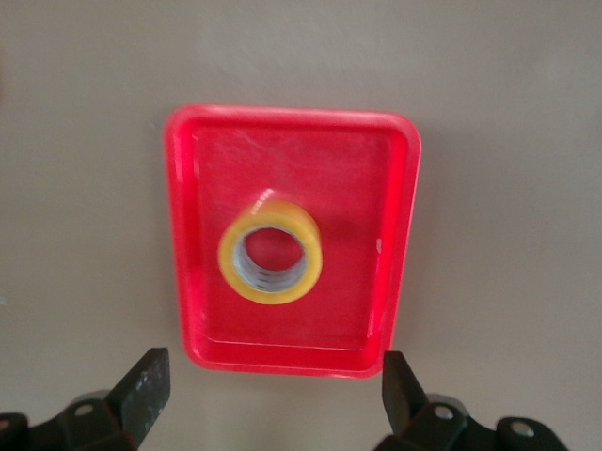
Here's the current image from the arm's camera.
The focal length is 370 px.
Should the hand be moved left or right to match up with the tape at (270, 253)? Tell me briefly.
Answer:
Hmm, left.
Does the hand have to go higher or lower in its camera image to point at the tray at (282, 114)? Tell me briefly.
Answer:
Move the hand up.
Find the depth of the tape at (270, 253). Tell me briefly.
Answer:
Roughly 45.3 centimetres.
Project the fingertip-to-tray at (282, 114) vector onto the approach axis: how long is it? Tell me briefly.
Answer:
I'd say 23.2 centimetres.
